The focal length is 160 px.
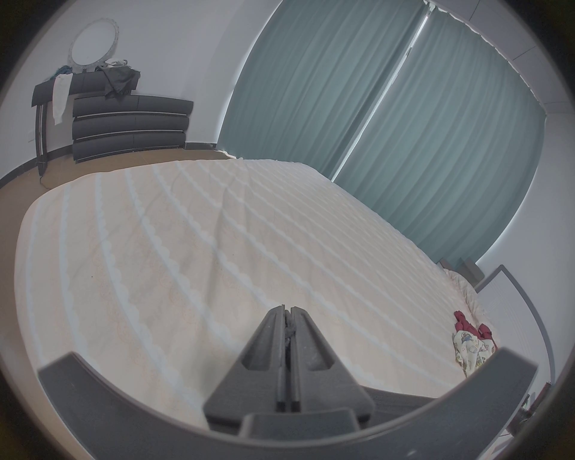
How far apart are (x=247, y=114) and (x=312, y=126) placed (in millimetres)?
807

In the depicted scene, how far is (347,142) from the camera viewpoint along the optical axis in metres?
1.23

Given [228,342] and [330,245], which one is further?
[330,245]

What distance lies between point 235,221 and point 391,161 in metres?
1.41

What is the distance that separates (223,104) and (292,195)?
1.80 meters

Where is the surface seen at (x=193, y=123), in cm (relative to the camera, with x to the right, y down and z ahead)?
(-105.5, -119.4, 136.7)

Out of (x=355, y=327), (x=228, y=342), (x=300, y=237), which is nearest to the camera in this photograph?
(x=228, y=342)

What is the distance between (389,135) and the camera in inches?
40.93

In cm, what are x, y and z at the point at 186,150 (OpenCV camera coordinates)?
(-119.4, -94.6, 152.2)

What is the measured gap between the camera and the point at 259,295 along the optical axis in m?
0.22

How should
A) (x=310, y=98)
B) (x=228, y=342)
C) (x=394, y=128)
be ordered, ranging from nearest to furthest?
(x=228, y=342)
(x=394, y=128)
(x=310, y=98)

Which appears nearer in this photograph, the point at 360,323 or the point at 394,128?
the point at 360,323

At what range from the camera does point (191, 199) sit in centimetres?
31.0

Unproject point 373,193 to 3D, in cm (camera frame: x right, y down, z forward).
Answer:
(78.3, -33.8, 129.1)

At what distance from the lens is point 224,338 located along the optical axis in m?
0.15

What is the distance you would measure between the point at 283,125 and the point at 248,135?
475 mm

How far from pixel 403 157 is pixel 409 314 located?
129.1cm

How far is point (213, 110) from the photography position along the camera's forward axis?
4.723ft

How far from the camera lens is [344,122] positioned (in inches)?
45.87

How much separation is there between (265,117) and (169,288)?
1824 mm

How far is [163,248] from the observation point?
0.649 feet

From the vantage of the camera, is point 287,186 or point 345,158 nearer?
point 287,186

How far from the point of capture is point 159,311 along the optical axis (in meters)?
0.14
